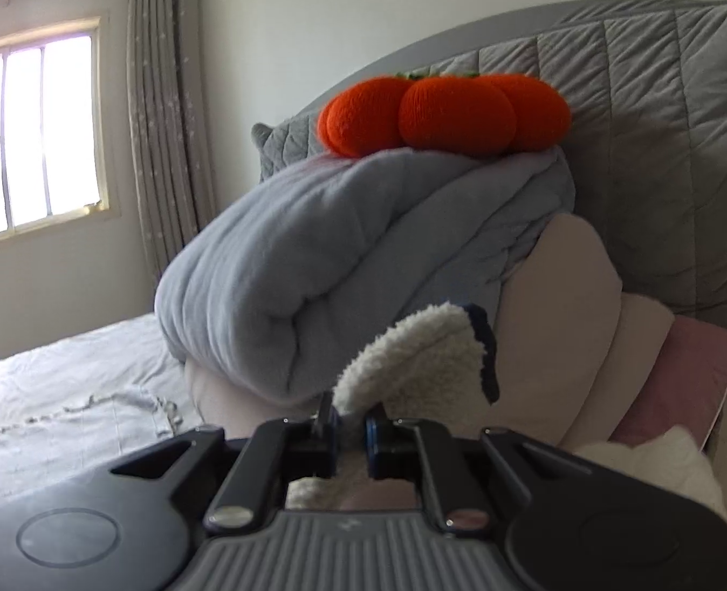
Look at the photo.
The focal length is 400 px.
Along the viewing direction, how far away is the surface at <234, 316>?
234 mm
Along the viewing direction, how far away is the surface at <435, 156>?
345 mm
Along the viewing direction, how far away is the surface at <148, 307>?
2123 mm
